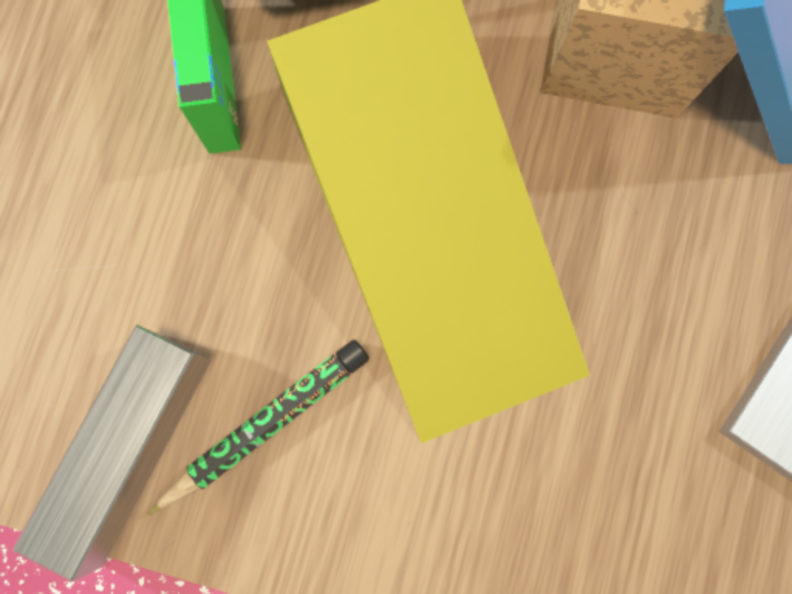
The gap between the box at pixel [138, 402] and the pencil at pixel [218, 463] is 6 millimetres.
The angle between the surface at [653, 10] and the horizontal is 0°.
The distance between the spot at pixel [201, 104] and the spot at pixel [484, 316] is 120 millimetres.
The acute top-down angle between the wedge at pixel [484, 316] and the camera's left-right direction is 68°.
